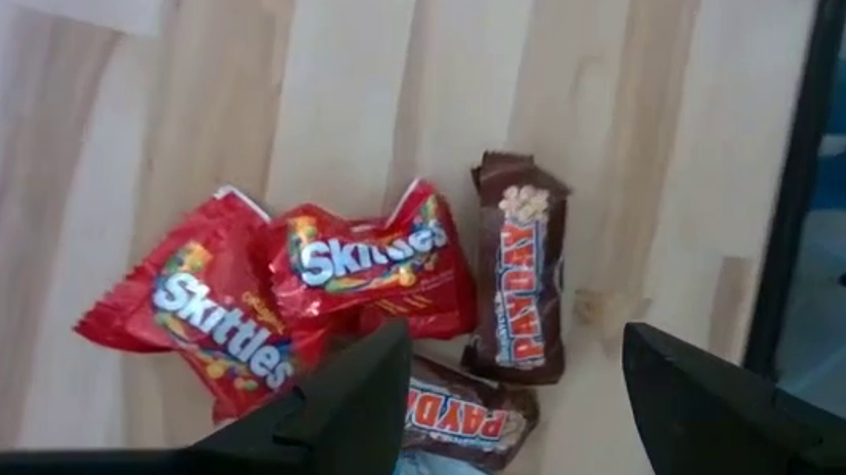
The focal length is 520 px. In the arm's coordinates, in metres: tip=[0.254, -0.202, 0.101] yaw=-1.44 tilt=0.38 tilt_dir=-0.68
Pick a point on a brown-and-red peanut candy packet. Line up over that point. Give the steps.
Brown-and-red peanut candy packet: at (516, 350)
Where the gripper would land: (435, 285)
Offset right in the picture ≈ 0.032 m
Offset up in the picture ≈ -0.027 m
Picture right, in the arm's axes = (cos(yaw), sin(yaw)) = (cos(-1.44), sin(-1.44)) = (0.130, -0.991)
Picture up, in the arm's axes = (-sin(yaw), cos(yaw)) = (0.991, 0.130)
Move = offset right × picture right + offset up × picture up = 0.032 × (0.130, -0.991) + (-0.027) × (0.991, 0.130) = (-0.023, -0.035) m
Goal = tip + move = (0.254, -0.202) + (-0.023, -0.035) = (0.231, -0.237) m
Length of the move = √((-0.023)² + (-0.035)²) = 0.042 m
Lined up already (within 0.02 m)? 0.042 ≥ 0.02, so no
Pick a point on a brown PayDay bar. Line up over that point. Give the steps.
Brown PayDay bar: at (473, 418)
Where the gripper would land: (435, 285)
Offset right in the picture ≈ 0.015 m
Offset up in the picture ≈ -0.055 m
Picture right, in the arm's axes = (cos(yaw), sin(yaw)) = (cos(-1.44), sin(-1.44)) = (0.130, -0.991)
Picture up, in the arm's axes = (-sin(yaw), cos(yaw)) = (0.991, 0.130)
Move = offset right × picture right + offset up × picture up = 0.015 × (0.130, -0.991) + (-0.055) × (0.991, 0.130) = (-0.053, -0.022) m
Goal = tip + move = (0.254, -0.202) + (-0.053, -0.022) = (0.201, -0.224) m
Length of the move = √((-0.053)² + (-0.022)²) = 0.057 m
Lined up already (within 0.02 m)? 0.057 ≥ 0.02, so no
